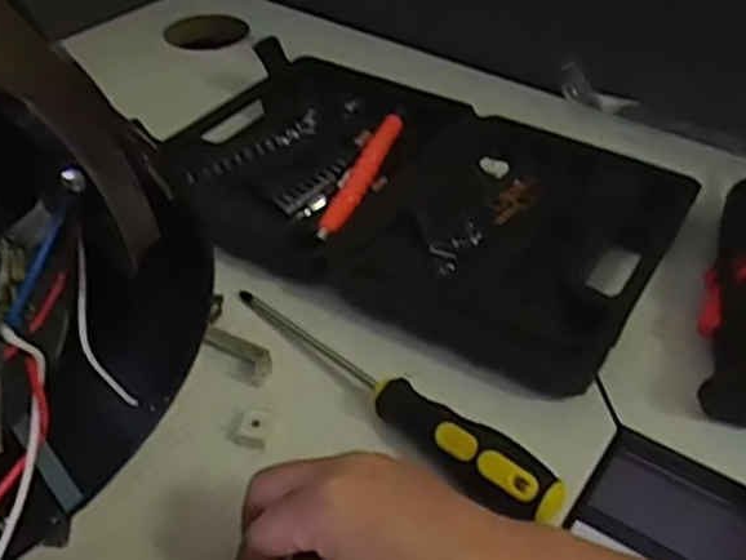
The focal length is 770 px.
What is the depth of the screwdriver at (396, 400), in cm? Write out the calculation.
Edges: (237, 293), (561, 511)
Physical span parallel to the image plane ~ 20.0 cm
Span in the image = sqrt((561 - 237)**2 + (511 - 293)**2) = 391 px
Distance = focal length * physical span / span in the image = 770 * 20.0 / 391 = 39.4 cm
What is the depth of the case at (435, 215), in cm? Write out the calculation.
Edges: (165, 140), (617, 342)
Physical span parallel to the image plane ~ 33.5 cm
Span in the image = sqrt((617 - 165)**2 + (342 - 140)**2) = 495 px
Distance = focal length * physical span / span in the image = 770 * 33.5 / 495 = 52.1 cm
